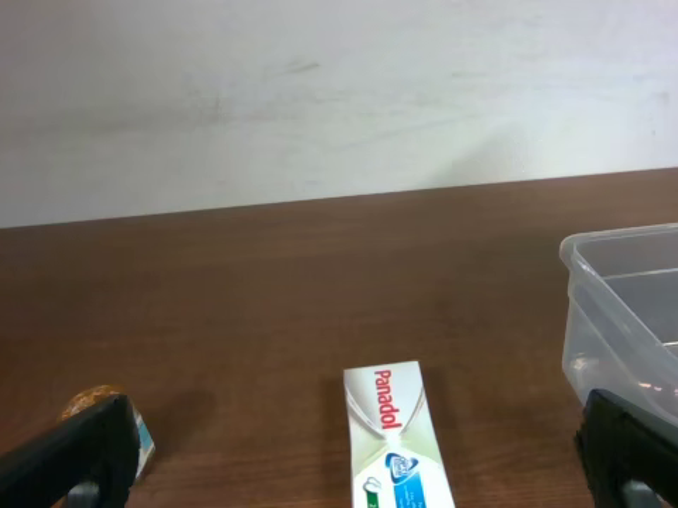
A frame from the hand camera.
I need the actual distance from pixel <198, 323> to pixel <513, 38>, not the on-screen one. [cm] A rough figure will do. 47cm
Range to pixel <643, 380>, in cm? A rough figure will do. 21cm
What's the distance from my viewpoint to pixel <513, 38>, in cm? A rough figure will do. 53cm
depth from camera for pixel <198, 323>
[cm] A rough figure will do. 41cm
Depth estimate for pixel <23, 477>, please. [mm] 67mm
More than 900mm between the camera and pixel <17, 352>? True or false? false
